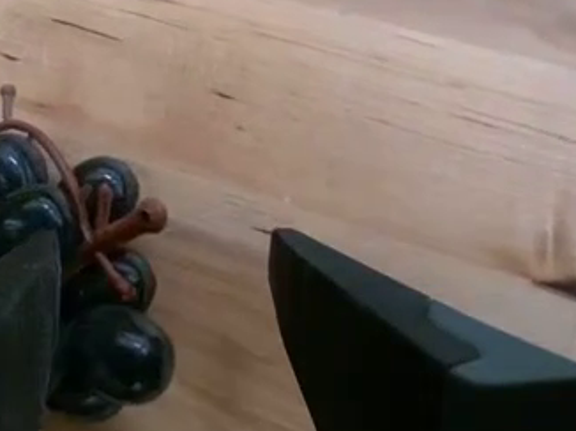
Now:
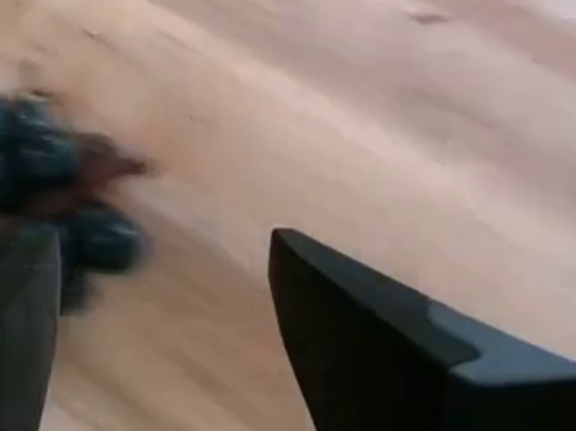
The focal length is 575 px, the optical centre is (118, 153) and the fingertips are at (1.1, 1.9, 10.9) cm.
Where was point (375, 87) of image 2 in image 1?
out of view
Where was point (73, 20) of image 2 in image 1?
[39, 12]
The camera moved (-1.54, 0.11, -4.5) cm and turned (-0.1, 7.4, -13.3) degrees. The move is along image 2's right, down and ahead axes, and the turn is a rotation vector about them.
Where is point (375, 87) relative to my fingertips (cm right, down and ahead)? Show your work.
Match in image 1: out of view, so can't triangulate
Depth by eye ≈ 18.1 cm
Right of the camera = (x - centre x) * depth / focal length = (375 - 118) * 18.1 / 575 = 8.1 cm
Down from the camera = (y - centre y) * depth / focal length = (87 - 153) * 18.1 / 575 = -2.1 cm
Offset = (right, down, depth) - fingertips = (8.1, -2.1, 18.1) - (1.1, 1.9, 10.9) = (7.0, -4.0, 7.2) cm
Between the fingers? no
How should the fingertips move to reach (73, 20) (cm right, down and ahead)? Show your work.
Match in image 1: (39, 12)
Lens distortion: small
With the camera's turn undone = (39, 12) rotated by (0.1, -7.4, 13.3) degrees = (-2, -16)
Parallax in x = -2 - 73 = -75 px
Pixels from centre = -2 - 118 = -120 px
Depth = (focal length * move right - pixels from centre * move ahead) / parallax = (575 * (-1.54) - (-120) * (-4.5)) / (-75) = (-885.5 - 540) / (-75) = -1425.5 / (-75) = 19.0 cm
Right of the camera = (x - centre x) * depth / focal length = (73 - 118) * 19.0 / 575 = -1.5 cm
Down from the camera = (y - centre y) * depth / focal length = (20 - 153) * 19.0 / 575 = -4.4 cm
Offset = (right, down, depth) - fingertips = (-1.5, -4.4, 19.0) - (1.1, 1.9, 10.9) = (-2.6, -6.3, 8.1) cm
Between the fingers? no
